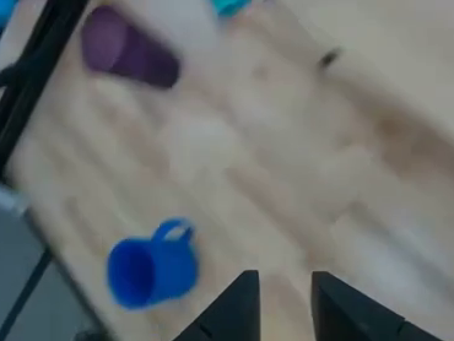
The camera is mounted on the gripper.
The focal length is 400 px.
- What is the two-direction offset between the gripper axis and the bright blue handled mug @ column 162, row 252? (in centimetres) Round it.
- You'd move 12 cm left and 15 cm down.
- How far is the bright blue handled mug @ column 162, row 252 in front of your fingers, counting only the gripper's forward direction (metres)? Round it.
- 0.34 m ahead.
